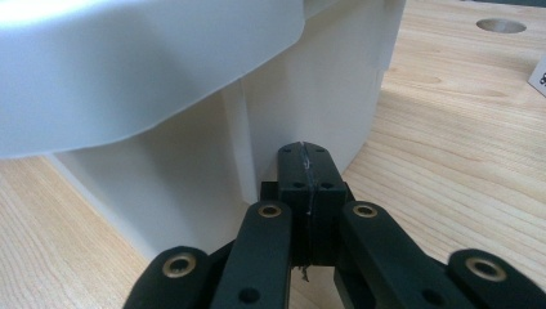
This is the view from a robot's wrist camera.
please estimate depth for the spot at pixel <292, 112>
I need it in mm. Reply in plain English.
Approximately 95 millimeters.
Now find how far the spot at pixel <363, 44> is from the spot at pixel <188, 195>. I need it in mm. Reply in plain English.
The distance is about 97 millimeters.
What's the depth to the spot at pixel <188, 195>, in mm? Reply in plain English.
Approximately 80 millimeters.
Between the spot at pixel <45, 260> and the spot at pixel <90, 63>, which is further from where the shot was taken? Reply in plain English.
The spot at pixel <45, 260> is further.
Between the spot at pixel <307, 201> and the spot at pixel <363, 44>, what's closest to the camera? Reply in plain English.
The spot at pixel <307, 201> is nearer the lens.
